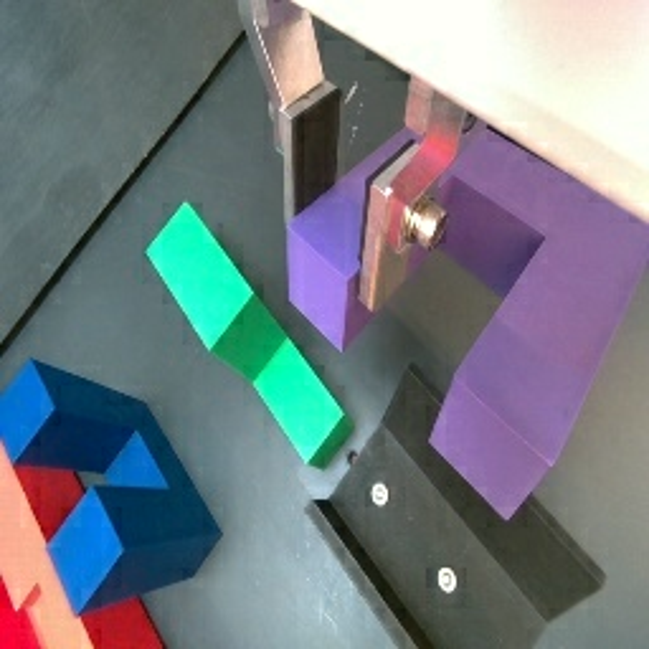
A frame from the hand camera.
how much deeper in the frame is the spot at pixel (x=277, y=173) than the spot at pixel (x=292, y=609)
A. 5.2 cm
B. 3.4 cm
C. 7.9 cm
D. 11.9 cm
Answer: C
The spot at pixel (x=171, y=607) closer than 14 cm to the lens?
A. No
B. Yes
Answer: A
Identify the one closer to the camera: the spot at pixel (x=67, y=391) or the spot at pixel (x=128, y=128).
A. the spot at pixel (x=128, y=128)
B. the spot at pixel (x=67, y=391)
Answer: B
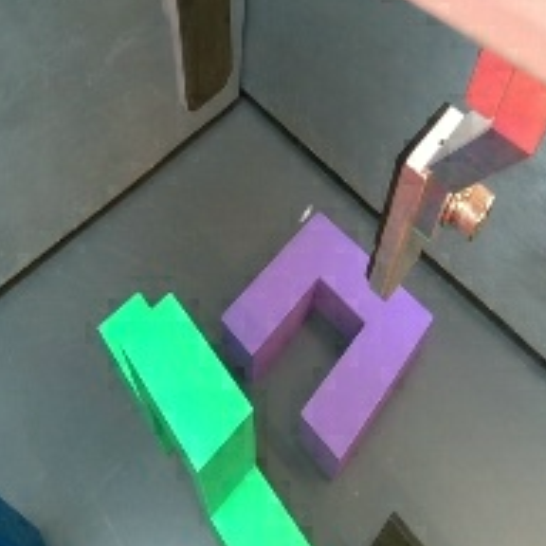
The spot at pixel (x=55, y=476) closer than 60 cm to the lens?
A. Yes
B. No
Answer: A
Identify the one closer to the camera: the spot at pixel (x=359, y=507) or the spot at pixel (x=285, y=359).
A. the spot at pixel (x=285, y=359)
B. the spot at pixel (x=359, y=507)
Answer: B
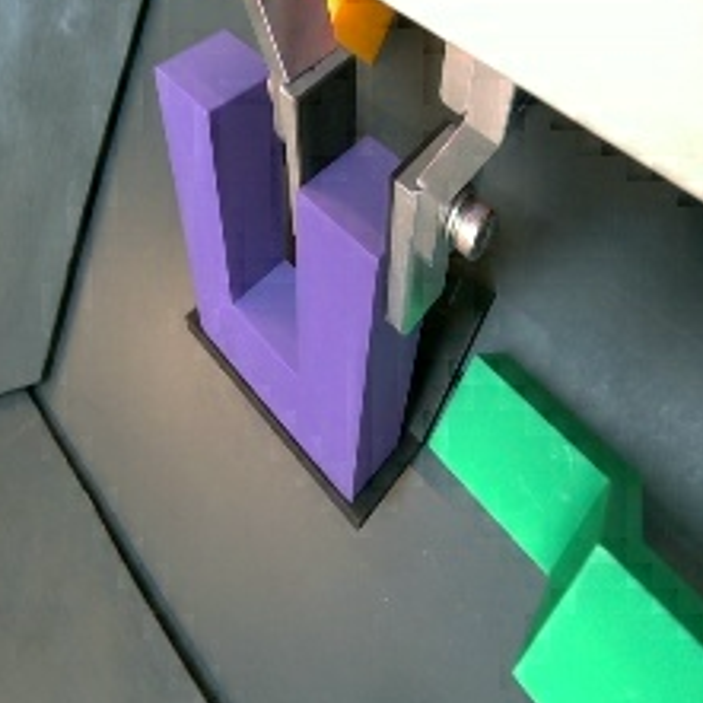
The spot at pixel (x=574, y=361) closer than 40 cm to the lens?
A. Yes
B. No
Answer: A
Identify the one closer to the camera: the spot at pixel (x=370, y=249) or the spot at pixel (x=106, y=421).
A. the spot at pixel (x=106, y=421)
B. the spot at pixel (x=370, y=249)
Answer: B
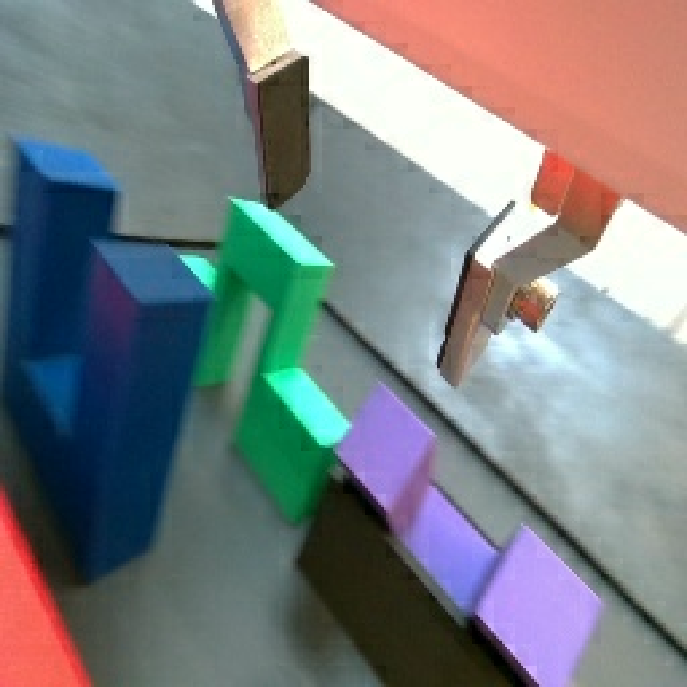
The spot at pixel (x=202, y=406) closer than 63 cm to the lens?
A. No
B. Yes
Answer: B
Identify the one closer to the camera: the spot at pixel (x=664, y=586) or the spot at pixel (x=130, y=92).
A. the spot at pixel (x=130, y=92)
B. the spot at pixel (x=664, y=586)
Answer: B
